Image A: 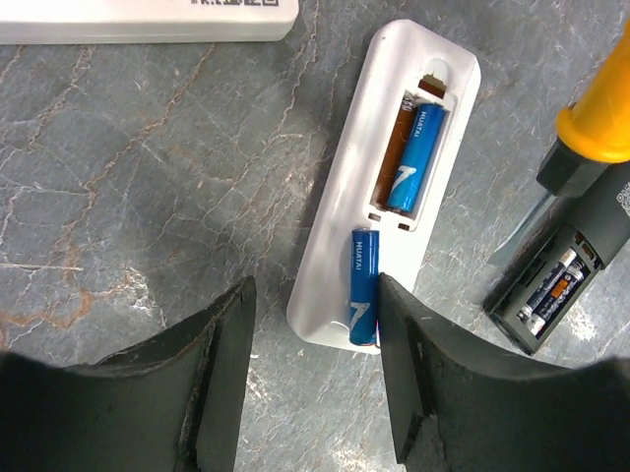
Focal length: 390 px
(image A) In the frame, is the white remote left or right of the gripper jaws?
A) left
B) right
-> A
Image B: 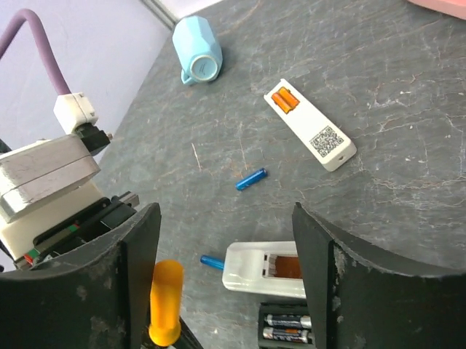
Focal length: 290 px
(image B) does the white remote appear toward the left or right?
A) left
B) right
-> B
